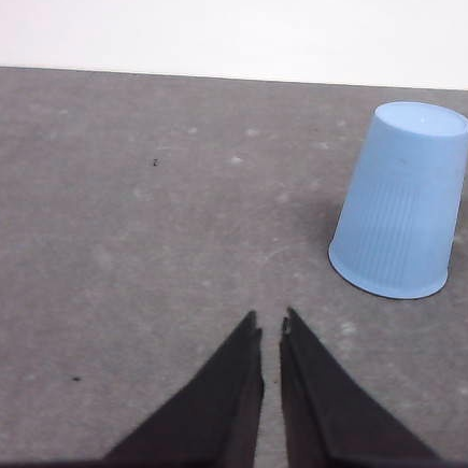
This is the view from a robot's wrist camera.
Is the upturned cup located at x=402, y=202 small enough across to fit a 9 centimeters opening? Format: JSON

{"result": true}

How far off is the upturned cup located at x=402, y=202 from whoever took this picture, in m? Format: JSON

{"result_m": 0.300}

